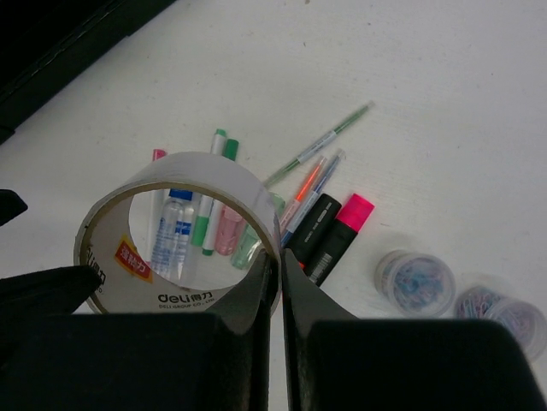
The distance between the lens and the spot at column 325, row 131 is 0.355 m.
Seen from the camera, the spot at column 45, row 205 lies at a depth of 0.353 m.
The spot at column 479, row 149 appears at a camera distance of 0.355 m.
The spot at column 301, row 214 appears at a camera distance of 0.344 m.
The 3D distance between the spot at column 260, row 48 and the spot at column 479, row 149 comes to 0.258 m.
